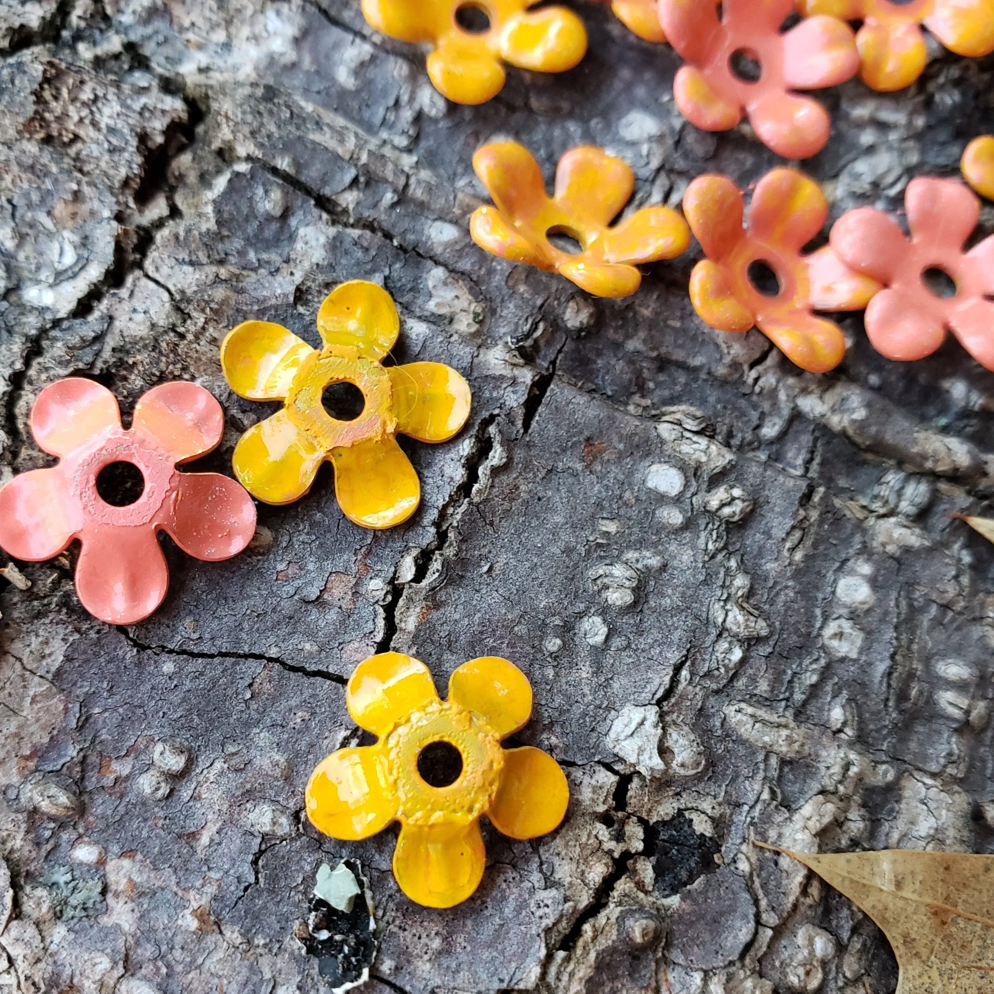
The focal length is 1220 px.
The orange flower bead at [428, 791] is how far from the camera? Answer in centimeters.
The camera is 9.6 cm from the orange flower bead at [428, 791].
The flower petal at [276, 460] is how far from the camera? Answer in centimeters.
The camera is 10.4 cm from the flower petal at [276, 460].
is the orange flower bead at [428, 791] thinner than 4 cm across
Yes.
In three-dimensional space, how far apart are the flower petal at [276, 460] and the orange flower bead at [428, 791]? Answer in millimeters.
Around 30 mm, point to point.
